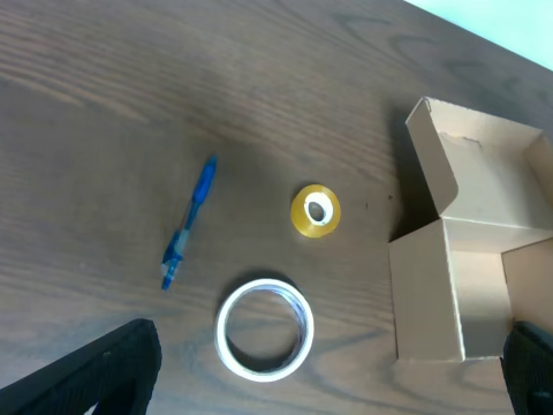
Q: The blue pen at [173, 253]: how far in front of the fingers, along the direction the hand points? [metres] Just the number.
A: 0.221
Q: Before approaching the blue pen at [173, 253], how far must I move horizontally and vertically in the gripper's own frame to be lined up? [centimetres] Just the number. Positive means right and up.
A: -14.3, -11.8
